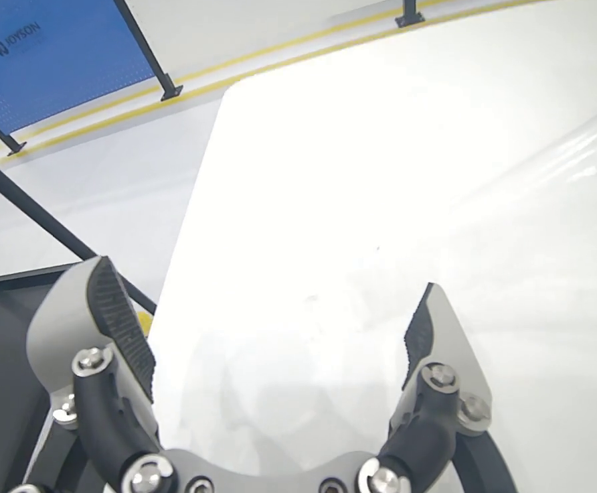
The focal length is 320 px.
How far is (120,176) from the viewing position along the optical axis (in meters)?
1.63

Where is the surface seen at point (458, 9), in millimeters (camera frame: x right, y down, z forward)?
(841, -1253, 1782)

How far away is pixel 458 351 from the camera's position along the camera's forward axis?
0.10 m

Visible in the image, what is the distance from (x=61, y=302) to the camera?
8.2 cm

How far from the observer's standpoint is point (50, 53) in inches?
69.35

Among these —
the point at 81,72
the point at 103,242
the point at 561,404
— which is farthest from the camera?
the point at 81,72

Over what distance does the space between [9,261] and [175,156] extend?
0.98 m

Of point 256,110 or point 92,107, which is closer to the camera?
point 256,110

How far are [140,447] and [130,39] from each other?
2.29 meters

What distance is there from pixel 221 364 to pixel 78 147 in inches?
94.01

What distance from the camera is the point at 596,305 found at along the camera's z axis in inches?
5.88

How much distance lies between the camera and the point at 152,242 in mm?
1261

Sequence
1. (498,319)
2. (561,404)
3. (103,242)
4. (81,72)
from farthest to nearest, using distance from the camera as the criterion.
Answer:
(81,72)
(103,242)
(498,319)
(561,404)

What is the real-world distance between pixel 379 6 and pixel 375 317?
214.3cm

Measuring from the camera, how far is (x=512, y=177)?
8.21 inches

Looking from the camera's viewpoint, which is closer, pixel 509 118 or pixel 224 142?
pixel 509 118

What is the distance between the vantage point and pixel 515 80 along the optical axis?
0.878ft

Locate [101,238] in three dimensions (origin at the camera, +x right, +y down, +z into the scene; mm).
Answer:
(-888, -43, 1352)

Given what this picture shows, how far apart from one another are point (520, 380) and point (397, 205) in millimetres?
118

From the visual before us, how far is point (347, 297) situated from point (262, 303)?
0.166 ft

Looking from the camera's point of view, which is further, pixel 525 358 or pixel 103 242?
pixel 103 242

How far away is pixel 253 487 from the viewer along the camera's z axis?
0.06 metres

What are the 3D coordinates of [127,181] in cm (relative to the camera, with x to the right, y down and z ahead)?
(-87.8, -34.2, 157.7)
